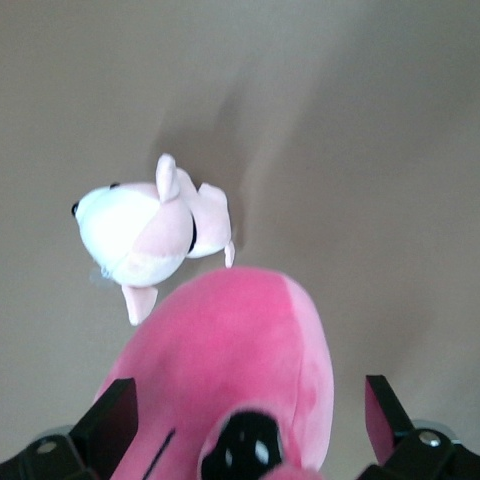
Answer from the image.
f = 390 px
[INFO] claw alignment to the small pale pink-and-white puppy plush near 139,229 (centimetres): 11.2 left and 4.9 up
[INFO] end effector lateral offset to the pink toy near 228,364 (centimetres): 1.2 left
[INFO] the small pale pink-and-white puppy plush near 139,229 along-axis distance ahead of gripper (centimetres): 19.5
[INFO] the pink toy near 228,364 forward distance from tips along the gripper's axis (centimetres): 2.3
